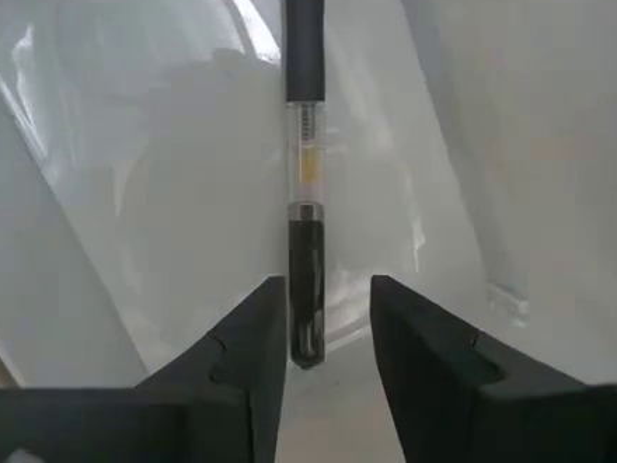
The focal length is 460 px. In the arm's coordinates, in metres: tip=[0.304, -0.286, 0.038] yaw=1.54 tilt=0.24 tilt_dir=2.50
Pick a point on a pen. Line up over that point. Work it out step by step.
Pen: at (304, 169)
Where the gripper would land: (304, 255)
Error right in the image ≈ 0.001 m
Error up in the image ≈ 0.026 m
Image right, in the arm's axes = (cos(yaw), sin(yaw)) = (cos(1.54), sin(1.54)) = (0.031, 1.000)
Image up, in the arm's axes = (-sin(yaw), cos(yaw)) = (-1.000, 0.031)
Move = error right × image right + error up × image up = 0.001 × (0.031, 1.000) + 0.026 × (-1.000, 0.031) = (-0.026, 0.002) m
New position = tip + move = (0.304, -0.286) + (-0.026, 0.002) = (0.278, -0.284) m
Distance to move = √((-0.026)² + 0.002²) = 0.026 m
Lined up already (within 0.02 m)? 0.026 ≥ 0.02, so no
